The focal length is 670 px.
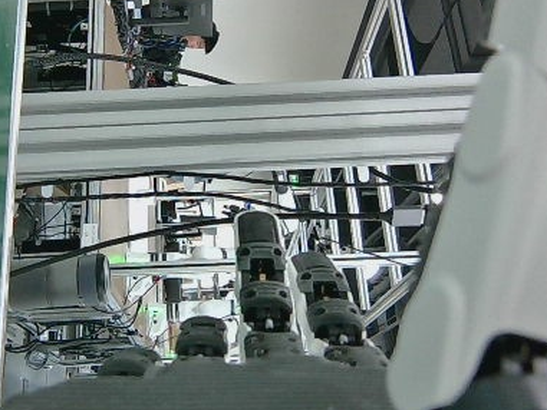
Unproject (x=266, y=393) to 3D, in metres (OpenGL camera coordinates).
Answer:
(-0.001, -0.028, -0.099)

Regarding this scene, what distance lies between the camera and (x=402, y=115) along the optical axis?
20.07 inches

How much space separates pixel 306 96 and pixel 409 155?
90 millimetres

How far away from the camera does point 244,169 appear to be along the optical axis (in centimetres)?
50.7

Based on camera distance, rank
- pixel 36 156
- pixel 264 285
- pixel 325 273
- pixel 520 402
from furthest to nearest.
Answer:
pixel 36 156
pixel 325 273
pixel 264 285
pixel 520 402

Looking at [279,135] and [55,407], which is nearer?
[55,407]

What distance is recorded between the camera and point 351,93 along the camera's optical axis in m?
0.510

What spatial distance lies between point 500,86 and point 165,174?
0.443 metres

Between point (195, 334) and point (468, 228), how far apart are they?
139 mm

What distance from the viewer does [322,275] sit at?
24.8 centimetres

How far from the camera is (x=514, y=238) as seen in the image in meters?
0.075

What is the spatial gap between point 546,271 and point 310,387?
0.041 m

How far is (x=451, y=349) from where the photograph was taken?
0.256 ft

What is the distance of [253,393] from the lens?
0.099m

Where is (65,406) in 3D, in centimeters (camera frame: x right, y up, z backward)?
(-3.0, -2.9, -9.3)

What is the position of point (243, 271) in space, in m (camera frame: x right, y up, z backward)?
(-0.011, -0.024, -0.240)

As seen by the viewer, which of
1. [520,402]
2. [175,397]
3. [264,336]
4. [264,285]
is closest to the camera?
[520,402]

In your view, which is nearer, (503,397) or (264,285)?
(503,397)

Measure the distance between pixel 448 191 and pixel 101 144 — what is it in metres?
0.433

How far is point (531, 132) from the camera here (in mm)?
75

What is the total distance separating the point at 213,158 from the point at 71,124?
110 millimetres

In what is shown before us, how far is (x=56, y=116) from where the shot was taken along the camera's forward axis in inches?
19.21
